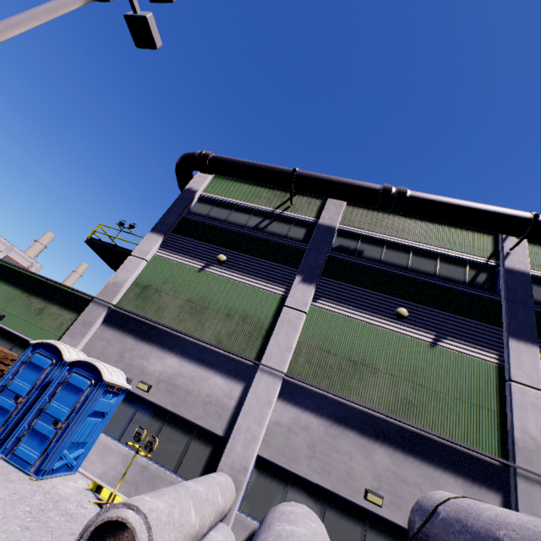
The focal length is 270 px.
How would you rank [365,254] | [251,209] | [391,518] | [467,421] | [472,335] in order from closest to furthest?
[391,518]
[467,421]
[472,335]
[365,254]
[251,209]

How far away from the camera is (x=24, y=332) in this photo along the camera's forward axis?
11.5m

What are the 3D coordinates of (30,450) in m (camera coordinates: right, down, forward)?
(-6.42, 4.81, 7.25)

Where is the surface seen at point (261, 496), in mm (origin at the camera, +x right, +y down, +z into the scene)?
(-265, 6746, 8070)

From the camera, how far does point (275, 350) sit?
33.1ft

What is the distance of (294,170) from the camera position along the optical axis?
13195 mm

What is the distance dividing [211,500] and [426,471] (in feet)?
20.9

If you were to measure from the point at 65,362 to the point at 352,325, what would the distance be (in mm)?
10134

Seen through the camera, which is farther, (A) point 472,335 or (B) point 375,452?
(A) point 472,335

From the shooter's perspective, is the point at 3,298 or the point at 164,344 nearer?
the point at 164,344

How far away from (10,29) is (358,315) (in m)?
11.6

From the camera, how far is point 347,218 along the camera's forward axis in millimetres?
13695

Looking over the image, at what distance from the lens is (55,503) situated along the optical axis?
638cm

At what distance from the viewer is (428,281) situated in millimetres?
11430

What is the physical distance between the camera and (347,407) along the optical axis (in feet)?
29.8

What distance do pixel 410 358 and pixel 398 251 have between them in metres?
4.99

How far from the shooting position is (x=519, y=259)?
11414 mm

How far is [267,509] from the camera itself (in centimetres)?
791

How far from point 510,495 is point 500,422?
1.88m

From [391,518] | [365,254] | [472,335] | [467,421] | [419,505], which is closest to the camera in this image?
[419,505]

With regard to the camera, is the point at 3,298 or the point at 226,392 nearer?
the point at 226,392

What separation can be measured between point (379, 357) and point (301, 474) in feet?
15.1

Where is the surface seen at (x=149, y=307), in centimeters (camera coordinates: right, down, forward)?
(-527, 160, 1175)
